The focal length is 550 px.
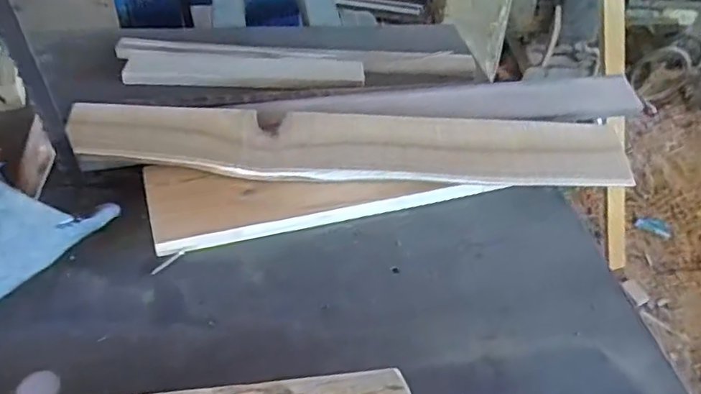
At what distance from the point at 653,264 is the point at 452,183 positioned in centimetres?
131.0

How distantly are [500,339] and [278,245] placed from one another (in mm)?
191

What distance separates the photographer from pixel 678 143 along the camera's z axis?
186.2 centimetres

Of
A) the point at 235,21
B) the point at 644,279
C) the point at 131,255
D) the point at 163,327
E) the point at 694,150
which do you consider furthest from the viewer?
the point at 694,150

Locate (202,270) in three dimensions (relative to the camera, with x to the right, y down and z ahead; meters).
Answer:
(-0.117, 0.058, 0.438)

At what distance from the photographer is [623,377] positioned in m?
0.390

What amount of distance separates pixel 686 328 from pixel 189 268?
54.27 inches

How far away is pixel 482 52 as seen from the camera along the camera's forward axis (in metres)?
1.329

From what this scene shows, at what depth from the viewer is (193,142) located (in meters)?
0.501

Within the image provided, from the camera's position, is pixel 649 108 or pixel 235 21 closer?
pixel 235 21

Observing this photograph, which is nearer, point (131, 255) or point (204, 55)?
point (131, 255)

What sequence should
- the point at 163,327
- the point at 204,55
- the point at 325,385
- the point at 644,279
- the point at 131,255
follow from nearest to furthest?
the point at 325,385 → the point at 163,327 → the point at 131,255 → the point at 204,55 → the point at 644,279

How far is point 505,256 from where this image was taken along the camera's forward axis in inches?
18.73

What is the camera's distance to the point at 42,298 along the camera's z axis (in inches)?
16.30

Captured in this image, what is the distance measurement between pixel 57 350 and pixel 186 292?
0.094 m

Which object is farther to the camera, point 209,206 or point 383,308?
point 209,206

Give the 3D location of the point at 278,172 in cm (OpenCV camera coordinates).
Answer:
(-6.4, -2.1, 49.5)

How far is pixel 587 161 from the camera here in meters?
0.509

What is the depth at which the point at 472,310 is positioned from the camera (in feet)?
1.423

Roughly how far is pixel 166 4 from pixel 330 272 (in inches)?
27.26

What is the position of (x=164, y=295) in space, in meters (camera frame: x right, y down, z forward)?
(-0.141, 0.075, 0.422)

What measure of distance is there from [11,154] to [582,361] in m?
0.531

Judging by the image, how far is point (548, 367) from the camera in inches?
15.61
